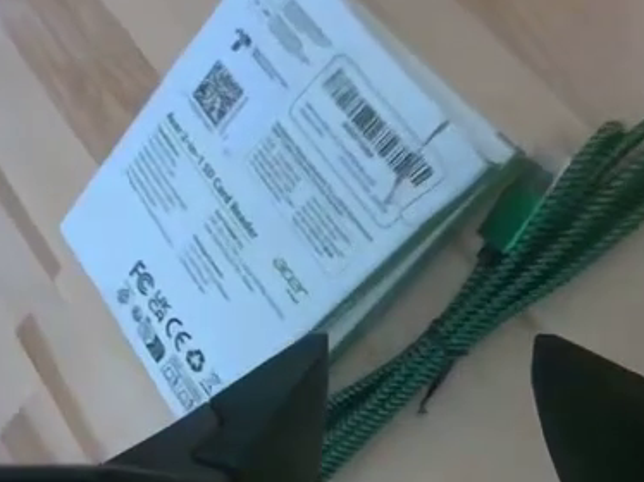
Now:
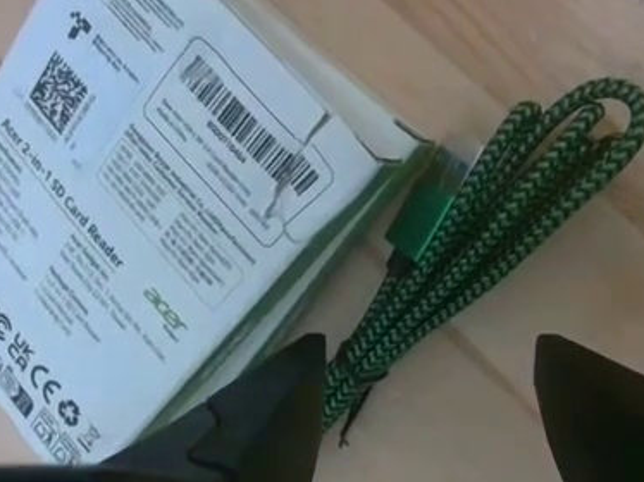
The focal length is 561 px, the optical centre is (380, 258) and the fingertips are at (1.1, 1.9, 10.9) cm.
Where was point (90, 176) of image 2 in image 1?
[238, 162]
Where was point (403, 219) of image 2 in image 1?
[494, 217]
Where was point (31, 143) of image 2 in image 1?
[190, 133]
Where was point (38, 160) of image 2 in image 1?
[194, 147]
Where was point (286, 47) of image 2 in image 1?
[413, 66]
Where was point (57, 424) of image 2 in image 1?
[184, 369]
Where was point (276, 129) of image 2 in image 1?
[401, 132]
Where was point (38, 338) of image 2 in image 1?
[176, 295]
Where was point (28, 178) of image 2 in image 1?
[184, 161]
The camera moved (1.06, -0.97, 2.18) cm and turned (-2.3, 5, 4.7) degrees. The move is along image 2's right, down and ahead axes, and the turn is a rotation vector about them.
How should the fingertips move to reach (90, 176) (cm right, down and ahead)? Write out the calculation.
Match in image 1: (238, 162)
Lens distortion: small
Corrected for the turn = (238, 162) rotated by (2.3, -5, -4.7) degrees = (175, 150)
Shift in x = 175 - 90 = 85 px
Pixels from centre = 175 - 380 = -205 px
Depth = (focal length * move right - pixels from centre * move ahead) / shift = (561 * 1.06 - (-205) * 2.18) / 85 = (594.66 - (-446.9)) / 85 = 1041.56 / 85 = 12.3 cm
Right of the camera = (x - centre x) * depth / focal length = (90 - 380) * 12.3 / 561 = -6.4 cm
Down from the camera = (y - centre y) * depth / focal length = (176 - 258) * 12.3 / 561 = -1.8 cm
From the fingertips = (right, down, depth) - fingertips = (-6.4, -1.8, 12.3) - (1.1, 1.9, 10.9) = (-7.5, -3.7, 1.4) cm
If I closed now, would that point be between the fingertips? no
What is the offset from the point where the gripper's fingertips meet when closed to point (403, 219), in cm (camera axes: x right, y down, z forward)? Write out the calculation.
Match in image 1: (494, 217)
Lens distortion: small
Corrected for the turn = (494, 217) rotated by (2.3, -5, -4.7) degrees = (440, 188)
Shift in x = 440 - 403 = 37 px
Pixels from centre = 440 - 380 = 60 px
Depth = (focal length * move right - pixels from centre * move ahead) / shift = (561 * 1.06 - 60 * 2.18) / 37 = (594.66 - 130.8) / 37 = 463.86 / 37 = 12.5 cm
Right of the camera = (x - centre x) * depth / focal length = (403 - 380) * 12.5 / 561 = 0.5 cm
Down from the camera = (y - centre y) * depth / focal length = (219 - 258) * 12.5 / 561 = -0.9 cm
From the fingertips = (right, down, depth) - fingertips = (0.5, -0.9, 12.5) - (1.1, 1.9, 10.9) = (-0.6, -2.8, 1.6) cm
If I closed now, would that point be between the fingertips? no
